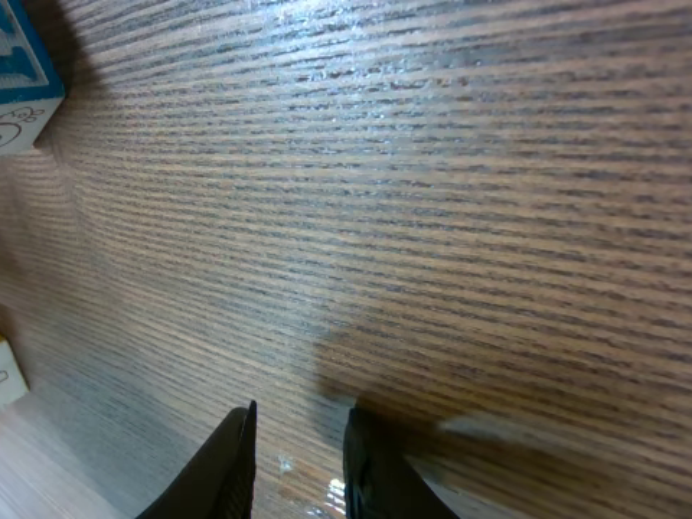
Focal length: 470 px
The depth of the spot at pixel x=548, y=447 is 7.6cm.
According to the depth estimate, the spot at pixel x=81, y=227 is 12.4cm from the camera.
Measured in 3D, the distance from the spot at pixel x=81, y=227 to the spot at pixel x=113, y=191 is 2.4cm.
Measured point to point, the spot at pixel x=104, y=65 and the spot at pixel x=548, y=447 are 11.1cm apart.
